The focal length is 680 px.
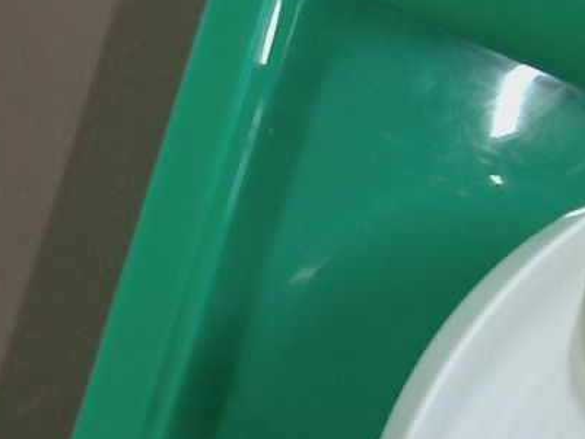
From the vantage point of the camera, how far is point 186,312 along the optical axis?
149 millimetres

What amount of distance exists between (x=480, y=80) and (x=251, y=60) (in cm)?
7.9

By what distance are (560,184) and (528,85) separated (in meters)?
0.032

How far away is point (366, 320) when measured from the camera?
191mm

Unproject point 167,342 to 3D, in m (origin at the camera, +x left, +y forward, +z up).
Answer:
(0.027, 0.146, -0.026)

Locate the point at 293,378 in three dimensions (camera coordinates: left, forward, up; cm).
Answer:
(0.0, 18.6, -4.4)

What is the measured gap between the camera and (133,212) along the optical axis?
176 mm

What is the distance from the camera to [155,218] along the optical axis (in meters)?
0.145

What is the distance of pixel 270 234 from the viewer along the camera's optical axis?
0.599 feet

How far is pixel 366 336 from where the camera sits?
0.191 m

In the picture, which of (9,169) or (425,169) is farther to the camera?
(425,169)

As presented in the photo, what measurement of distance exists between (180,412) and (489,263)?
9.9cm

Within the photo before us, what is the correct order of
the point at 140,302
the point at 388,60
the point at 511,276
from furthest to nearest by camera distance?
the point at 388,60 → the point at 511,276 → the point at 140,302

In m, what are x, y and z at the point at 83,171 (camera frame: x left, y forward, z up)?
(0.053, 0.173, 0.012)

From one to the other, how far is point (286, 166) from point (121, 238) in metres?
0.047

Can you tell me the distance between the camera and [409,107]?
192mm

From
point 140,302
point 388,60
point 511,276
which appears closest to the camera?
point 140,302

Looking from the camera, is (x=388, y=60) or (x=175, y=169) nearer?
(x=175, y=169)

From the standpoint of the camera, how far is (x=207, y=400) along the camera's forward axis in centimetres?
18.0

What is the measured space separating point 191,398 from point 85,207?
57 mm

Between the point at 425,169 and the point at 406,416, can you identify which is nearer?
the point at 406,416

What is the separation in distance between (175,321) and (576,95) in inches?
5.53

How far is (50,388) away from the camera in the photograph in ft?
0.567
